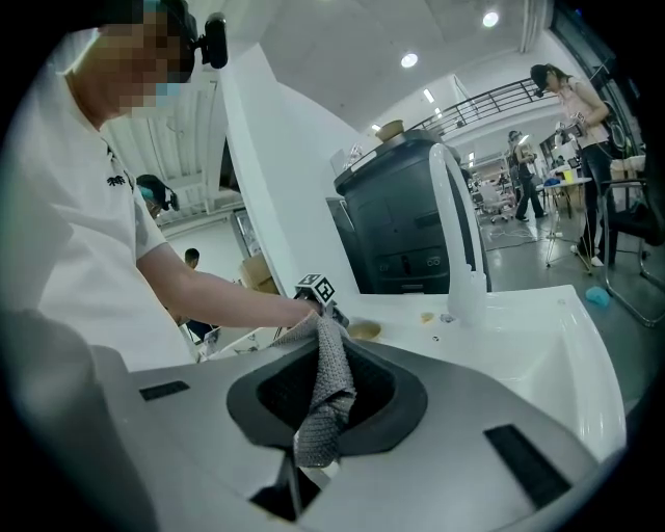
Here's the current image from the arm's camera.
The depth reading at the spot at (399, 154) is 47 centimeters.
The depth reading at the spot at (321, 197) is 61 centimeters.
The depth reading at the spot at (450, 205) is 11 centimeters.
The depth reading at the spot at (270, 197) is 48 centimeters.
